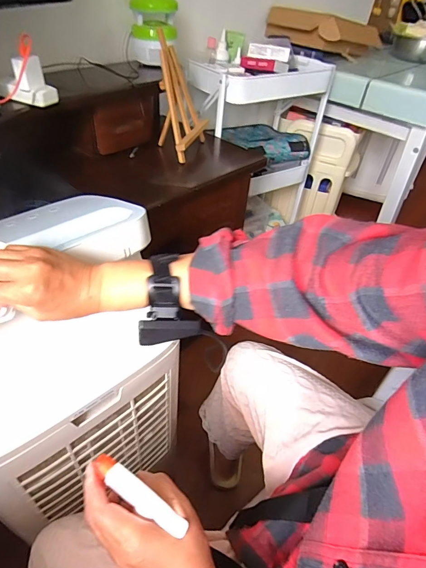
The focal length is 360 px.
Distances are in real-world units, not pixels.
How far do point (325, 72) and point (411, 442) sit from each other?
49.75 inches

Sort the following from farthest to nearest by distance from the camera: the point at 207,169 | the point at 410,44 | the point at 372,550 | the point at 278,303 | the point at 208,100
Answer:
1. the point at 410,44
2. the point at 208,100
3. the point at 207,169
4. the point at 278,303
5. the point at 372,550

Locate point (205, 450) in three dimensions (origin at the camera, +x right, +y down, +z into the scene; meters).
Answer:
(-0.033, 0.529, 1.116)

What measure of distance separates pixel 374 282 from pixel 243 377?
39.4 cm

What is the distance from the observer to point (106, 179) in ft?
2.904

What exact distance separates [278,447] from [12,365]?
1.276 feet

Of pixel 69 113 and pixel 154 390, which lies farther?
pixel 69 113

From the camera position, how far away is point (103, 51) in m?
1.249

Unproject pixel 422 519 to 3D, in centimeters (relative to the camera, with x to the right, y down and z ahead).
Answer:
(13.2, 15.2, 23.3)

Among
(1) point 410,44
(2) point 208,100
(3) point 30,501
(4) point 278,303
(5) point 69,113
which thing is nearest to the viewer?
(4) point 278,303

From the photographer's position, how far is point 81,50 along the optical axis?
122.2 centimetres

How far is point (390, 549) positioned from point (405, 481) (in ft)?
0.148

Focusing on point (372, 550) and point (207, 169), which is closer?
point (372, 550)

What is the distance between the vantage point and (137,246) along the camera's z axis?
0.499 metres

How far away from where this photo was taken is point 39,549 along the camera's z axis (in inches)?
17.01

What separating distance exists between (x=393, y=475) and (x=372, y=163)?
6.398ft

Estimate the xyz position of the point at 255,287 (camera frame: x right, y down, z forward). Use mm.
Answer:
(38, 5, 353)

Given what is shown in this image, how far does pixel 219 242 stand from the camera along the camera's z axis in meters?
0.363

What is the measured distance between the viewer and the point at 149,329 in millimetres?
394

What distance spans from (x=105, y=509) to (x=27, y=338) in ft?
0.860

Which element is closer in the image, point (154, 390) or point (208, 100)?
point (154, 390)

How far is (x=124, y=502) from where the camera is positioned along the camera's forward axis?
30.9 cm

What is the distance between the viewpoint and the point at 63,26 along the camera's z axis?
113.3cm
